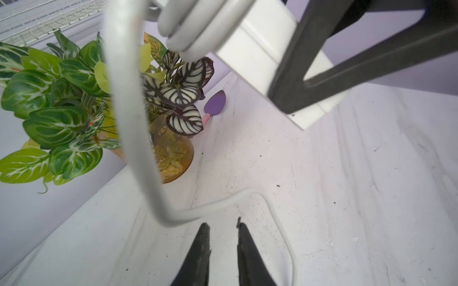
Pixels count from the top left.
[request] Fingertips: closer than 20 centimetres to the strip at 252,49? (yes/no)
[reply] Yes
